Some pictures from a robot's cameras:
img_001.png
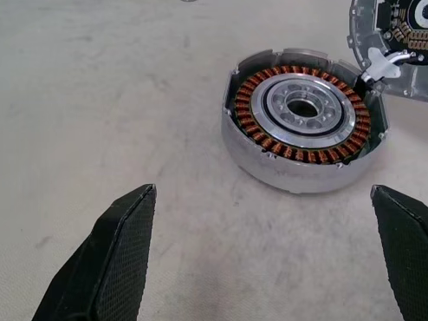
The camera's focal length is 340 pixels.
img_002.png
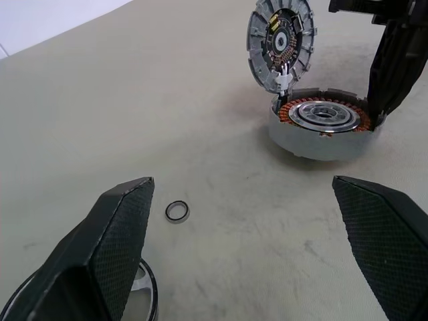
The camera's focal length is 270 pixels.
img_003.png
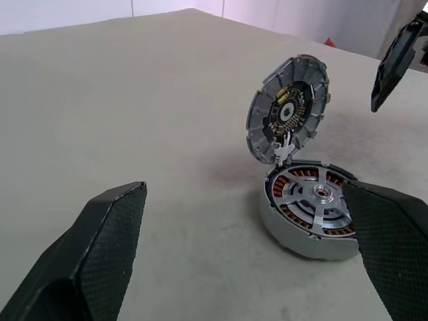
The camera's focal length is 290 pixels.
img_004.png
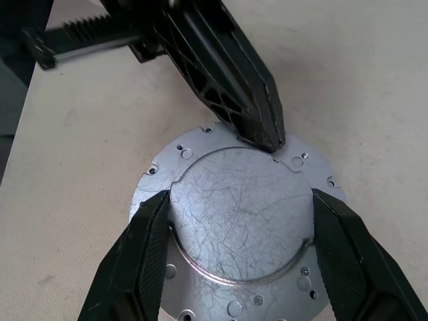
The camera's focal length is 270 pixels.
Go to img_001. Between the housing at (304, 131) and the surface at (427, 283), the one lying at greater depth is the housing at (304, 131).
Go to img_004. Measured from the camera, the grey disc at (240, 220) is 9.9 centimetres away.
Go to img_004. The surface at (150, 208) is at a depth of 9.0 centimetres.
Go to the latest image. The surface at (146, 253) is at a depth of 7.1 centimetres.
